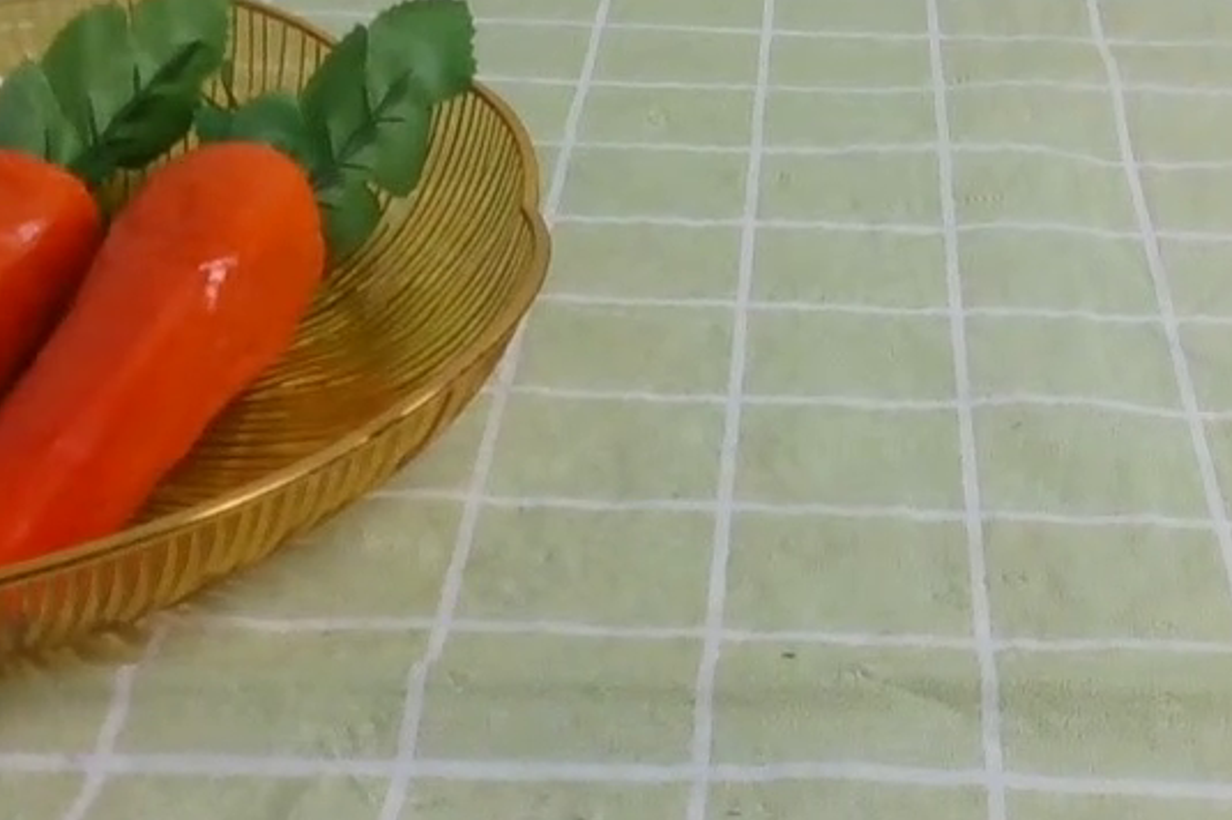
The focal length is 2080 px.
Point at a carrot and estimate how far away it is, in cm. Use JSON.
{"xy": [256, 208], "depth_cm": 41.1}
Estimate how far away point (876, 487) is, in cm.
41.4
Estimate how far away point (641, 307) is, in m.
0.468
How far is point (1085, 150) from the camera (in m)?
0.538
